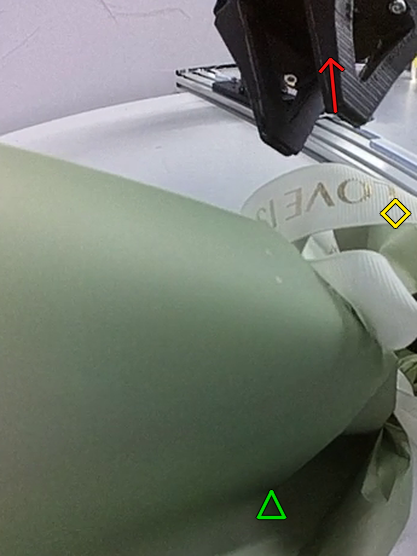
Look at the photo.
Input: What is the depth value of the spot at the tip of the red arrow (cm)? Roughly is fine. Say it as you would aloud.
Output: Twelve centimetres
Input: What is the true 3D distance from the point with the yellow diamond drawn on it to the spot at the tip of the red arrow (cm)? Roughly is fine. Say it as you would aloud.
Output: Six centimetres
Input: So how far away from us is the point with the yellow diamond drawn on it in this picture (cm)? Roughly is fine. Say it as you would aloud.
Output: Ten centimetres
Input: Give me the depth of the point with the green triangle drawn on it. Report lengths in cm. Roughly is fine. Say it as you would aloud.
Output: Twelve centimetres
